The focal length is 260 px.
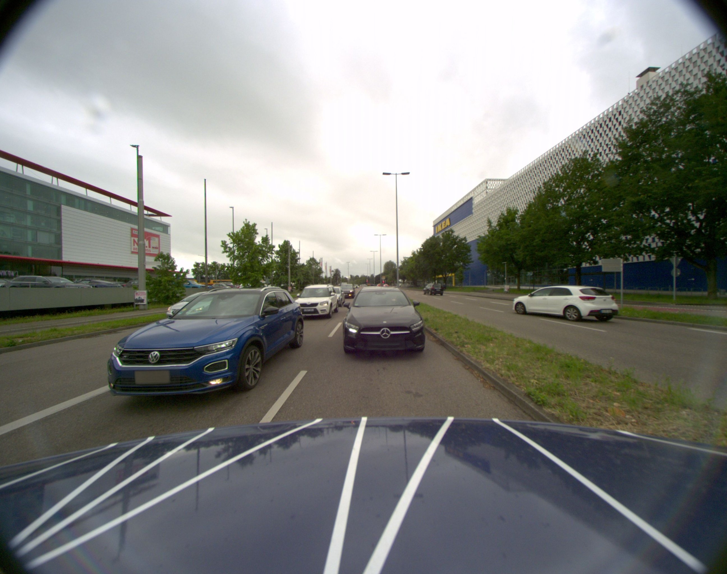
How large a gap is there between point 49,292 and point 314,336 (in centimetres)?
1957

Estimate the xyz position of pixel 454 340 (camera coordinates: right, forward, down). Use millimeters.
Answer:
(2289, 6506, 1293)

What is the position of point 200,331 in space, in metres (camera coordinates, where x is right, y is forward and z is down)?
(-2.53, 3.94, 0.64)

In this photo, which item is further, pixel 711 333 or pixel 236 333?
pixel 711 333

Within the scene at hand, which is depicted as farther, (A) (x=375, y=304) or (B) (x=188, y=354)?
(A) (x=375, y=304)

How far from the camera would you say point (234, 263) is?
109ft

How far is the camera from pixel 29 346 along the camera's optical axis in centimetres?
745

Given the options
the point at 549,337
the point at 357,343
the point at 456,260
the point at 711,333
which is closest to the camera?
the point at 357,343

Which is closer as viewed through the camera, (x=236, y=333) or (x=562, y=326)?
(x=236, y=333)

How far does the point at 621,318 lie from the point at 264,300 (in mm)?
11469

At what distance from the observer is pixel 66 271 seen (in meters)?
62.5

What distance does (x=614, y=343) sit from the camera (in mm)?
6853

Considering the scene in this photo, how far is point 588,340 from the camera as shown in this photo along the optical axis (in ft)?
23.4

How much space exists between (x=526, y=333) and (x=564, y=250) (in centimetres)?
2904

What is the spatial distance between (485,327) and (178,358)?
8897 mm

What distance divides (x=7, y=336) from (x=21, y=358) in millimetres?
2343

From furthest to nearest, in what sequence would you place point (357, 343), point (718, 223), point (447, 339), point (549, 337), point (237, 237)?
point (237, 237)
point (718, 223)
point (549, 337)
point (447, 339)
point (357, 343)

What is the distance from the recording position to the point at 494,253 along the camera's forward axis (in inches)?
1662

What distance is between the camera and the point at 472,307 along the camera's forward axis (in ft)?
59.3

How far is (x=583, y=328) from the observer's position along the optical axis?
9.36 m

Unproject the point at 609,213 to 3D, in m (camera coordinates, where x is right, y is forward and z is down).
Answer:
(22.20, 23.17, -6.87)

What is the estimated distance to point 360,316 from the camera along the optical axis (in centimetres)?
581

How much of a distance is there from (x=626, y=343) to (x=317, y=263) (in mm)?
72349
